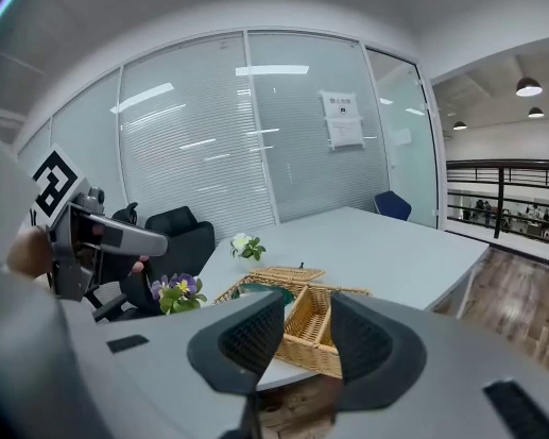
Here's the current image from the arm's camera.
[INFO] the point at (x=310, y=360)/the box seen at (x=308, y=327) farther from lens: box seen at (x=308, y=327)
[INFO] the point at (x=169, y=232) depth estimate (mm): 1010
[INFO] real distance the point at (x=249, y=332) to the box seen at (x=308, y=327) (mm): 265
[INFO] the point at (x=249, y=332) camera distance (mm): 76
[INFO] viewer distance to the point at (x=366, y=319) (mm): 63
